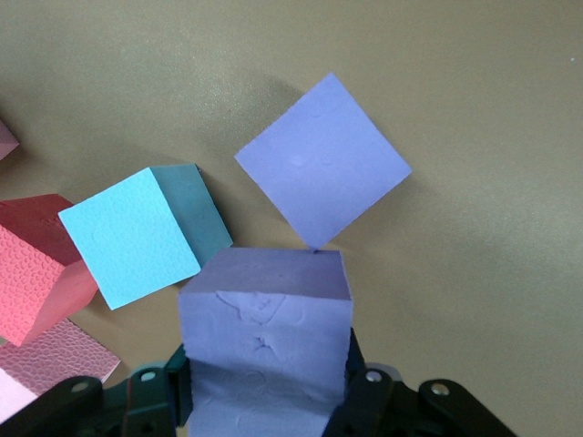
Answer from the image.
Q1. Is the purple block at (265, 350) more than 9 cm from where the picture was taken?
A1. Yep.

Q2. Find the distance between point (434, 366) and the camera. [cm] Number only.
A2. 24.7

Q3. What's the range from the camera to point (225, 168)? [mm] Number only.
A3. 233

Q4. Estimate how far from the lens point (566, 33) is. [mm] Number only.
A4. 203

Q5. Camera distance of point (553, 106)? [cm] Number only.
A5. 21.0

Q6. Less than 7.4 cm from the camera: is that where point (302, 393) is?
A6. Nope.

